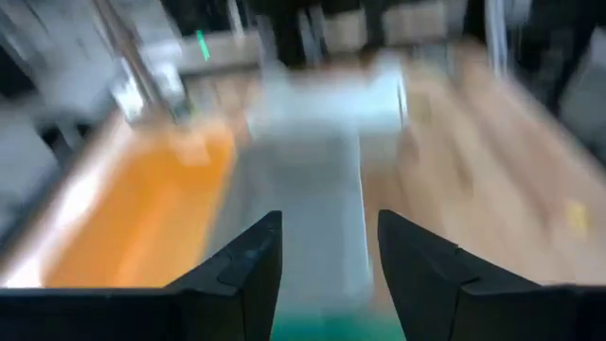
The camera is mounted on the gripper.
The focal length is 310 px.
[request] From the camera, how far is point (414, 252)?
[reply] 78 mm.
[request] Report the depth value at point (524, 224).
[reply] 322 mm.
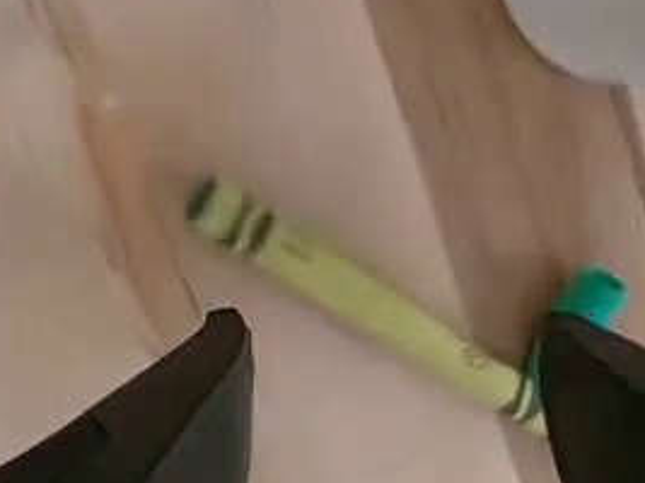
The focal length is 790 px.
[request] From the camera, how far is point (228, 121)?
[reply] 133 mm.
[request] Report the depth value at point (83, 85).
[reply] 127 mm.
